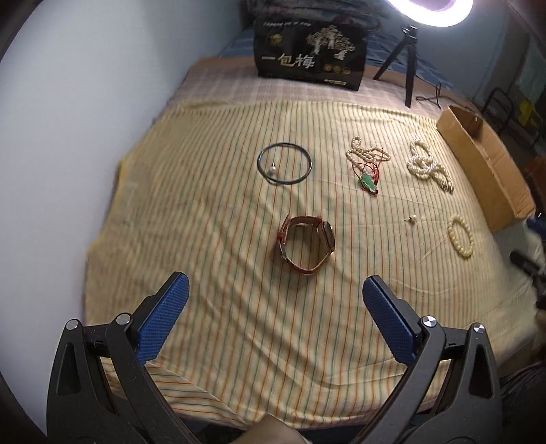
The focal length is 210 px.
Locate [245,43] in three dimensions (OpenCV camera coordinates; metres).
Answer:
(-0.113, -0.691, 0.633)

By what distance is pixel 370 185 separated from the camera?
0.822 feet

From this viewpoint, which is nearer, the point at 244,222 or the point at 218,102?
the point at 244,222

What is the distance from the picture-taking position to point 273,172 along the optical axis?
0.874 feet

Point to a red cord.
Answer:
(368, 179)

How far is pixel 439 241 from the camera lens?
0.213 meters

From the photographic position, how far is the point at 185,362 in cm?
16.5

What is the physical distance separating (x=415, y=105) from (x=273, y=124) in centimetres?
36.7

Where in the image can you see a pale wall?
(68,120)

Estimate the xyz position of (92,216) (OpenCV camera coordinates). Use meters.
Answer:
(-0.267, 0.000, 0.226)

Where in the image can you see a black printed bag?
(311, 55)

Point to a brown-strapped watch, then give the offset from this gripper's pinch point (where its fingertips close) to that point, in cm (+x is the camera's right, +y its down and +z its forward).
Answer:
(307, 244), offset (3.7, -0.4, 9.3)

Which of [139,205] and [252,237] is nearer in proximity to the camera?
[252,237]

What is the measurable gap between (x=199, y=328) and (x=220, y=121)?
1.000ft

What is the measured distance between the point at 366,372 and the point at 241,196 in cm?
24.6

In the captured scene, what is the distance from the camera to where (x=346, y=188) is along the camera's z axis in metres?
0.255

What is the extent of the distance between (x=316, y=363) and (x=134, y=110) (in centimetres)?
46.2

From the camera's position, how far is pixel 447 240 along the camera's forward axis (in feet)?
0.697

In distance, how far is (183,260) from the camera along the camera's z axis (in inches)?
8.49

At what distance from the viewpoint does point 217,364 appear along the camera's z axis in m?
0.166

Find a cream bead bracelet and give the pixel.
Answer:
(461, 236)

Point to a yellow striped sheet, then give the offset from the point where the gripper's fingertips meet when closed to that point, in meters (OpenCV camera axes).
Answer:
(212, 212), offset (-0.072, -0.039, 0.112)

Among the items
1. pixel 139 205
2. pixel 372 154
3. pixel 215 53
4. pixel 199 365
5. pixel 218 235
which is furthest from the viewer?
pixel 215 53
